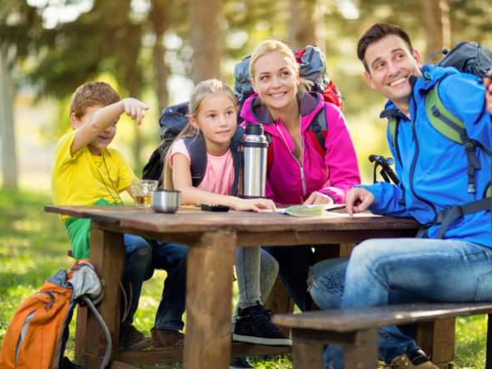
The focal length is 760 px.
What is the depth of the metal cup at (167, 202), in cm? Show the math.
Edges: (152, 201), (180, 201)
Physical size: about 13.5 cm
Size in pixels = 180 - 152 = 28 px
Distance = focal length * physical size / size in pixels = 760 * 13.5 / 28 = 366.4 cm
